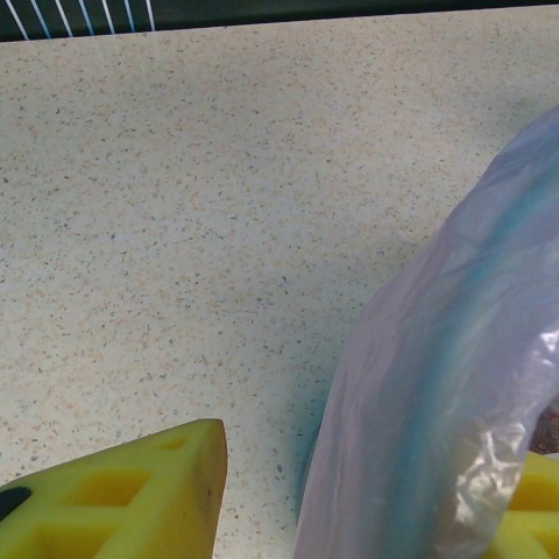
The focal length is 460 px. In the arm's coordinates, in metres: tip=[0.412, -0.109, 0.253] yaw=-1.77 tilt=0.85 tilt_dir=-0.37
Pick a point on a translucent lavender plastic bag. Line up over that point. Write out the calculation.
Translucent lavender plastic bag: pixel (465, 346)
Spot straight below the gripper: (316, 445)
Gap right in the picture ≈ 0.015 m
Gap up in the picture ≈ 0.013 m
Picture right, in the arm's axes = (cos(yaw), sin(yaw)) = (cos(-1.77), sin(-1.77)) = (-0.198, -0.980)
Picture up, in the arm's axes = (-sin(yaw), cos(yaw)) = (0.980, -0.198)
Move = gap right × picture right + gap up × picture up = 0.015 × (-0.198, -0.980) + 0.013 × (0.980, -0.198) = (0.010, -0.017) m
New position = tip + move = (0.412, -0.109) + (0.010, -0.017) = (0.422, -0.126) m
Distance to move = √(0.010² + (-0.017)²) = 0.01972 m
Lined up before the move (within 0.02 m)? 0.01972 < 0.02, so yes
